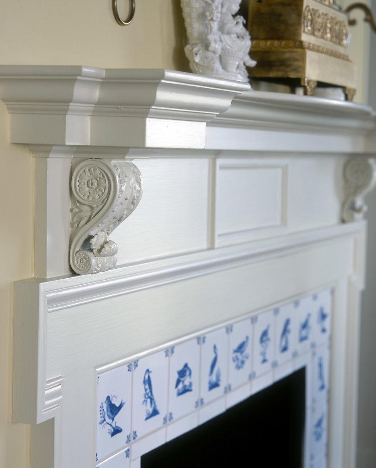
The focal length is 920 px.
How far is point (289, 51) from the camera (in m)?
1.511
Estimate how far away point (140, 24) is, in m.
1.356
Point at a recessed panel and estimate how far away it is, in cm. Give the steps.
Location: (249, 200)
Endpoints: (228, 243), (265, 164)
Size in the image = √((265 − 228)² + (243 − 164)²) = 87 px
True size ≈ 15.5 cm
Distance from the camera = focal length × true size ÷ size in the image = 920 × 15.5 ÷ 87 = 163.9 cm
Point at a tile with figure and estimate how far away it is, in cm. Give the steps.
Location: (113, 410)
Endpoints: (108, 455), (117, 367)
Size in the image = √((117 − 108)² + (455 − 367)²) = 88 px
True size ≈ 13.2 cm
Distance from the camera = focal length × true size ÷ size in the image = 920 × 13.2 ÷ 88 = 138.0 cm
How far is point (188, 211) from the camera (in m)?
1.481
